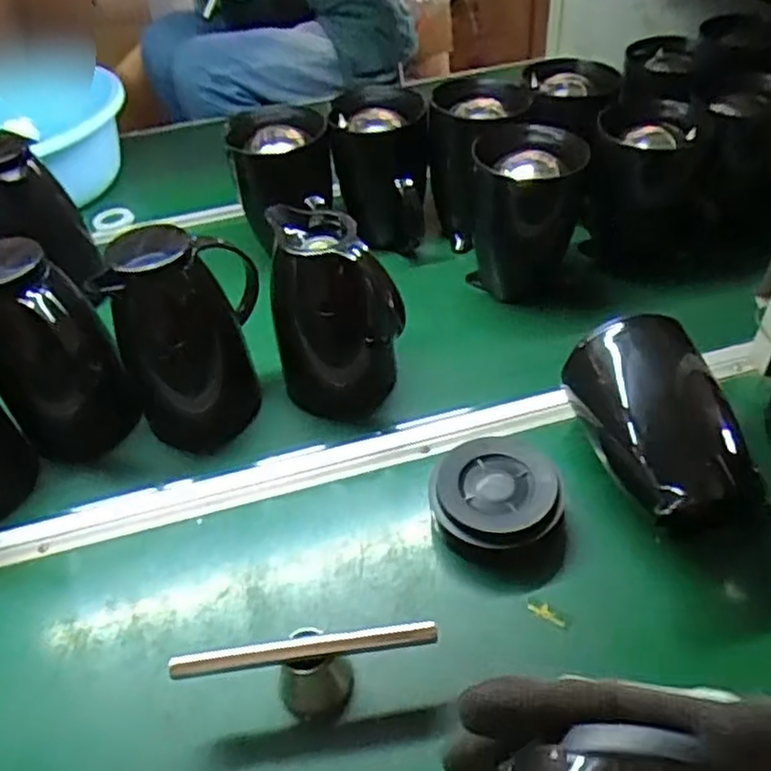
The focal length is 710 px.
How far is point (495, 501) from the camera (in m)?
0.652
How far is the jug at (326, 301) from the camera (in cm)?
76.0
